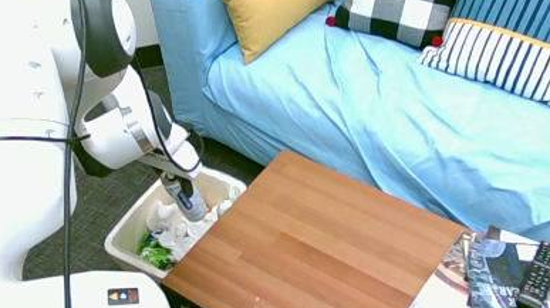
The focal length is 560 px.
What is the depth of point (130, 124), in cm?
96.8
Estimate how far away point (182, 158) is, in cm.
110.8
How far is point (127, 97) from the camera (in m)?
0.987
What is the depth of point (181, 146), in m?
1.108
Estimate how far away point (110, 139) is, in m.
0.957
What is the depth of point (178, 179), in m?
1.205
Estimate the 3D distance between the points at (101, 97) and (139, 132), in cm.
17.1
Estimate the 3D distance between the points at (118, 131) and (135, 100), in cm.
6.5
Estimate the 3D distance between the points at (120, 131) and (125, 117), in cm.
2.7
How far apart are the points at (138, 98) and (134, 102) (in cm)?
1.1
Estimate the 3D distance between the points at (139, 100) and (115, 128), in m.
0.066
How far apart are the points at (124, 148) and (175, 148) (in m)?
0.149
